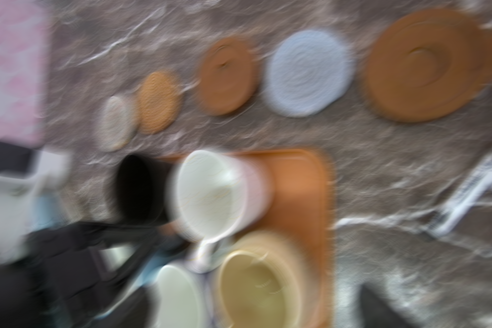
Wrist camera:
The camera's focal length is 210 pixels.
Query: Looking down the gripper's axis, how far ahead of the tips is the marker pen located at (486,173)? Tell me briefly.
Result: 110mm along the approach axis.
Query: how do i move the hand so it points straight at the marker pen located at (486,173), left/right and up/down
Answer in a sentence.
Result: Shift 211mm right and 5mm up.
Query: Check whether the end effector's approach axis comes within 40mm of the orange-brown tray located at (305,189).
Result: Nope
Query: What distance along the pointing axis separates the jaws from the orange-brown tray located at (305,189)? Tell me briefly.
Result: Around 169mm forward.
